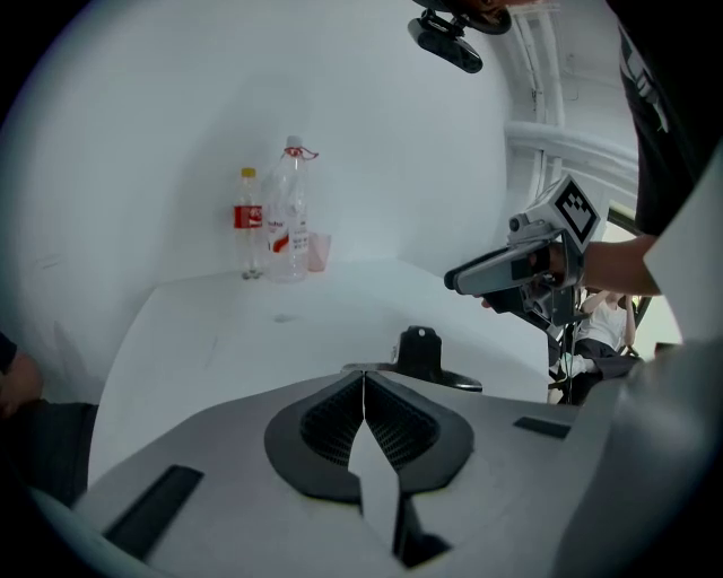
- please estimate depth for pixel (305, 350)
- Around 21.7 cm
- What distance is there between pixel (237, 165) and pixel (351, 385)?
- Around 45.2 cm
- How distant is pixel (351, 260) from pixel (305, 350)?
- Around 41.7 cm
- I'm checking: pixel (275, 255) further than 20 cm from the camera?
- Yes
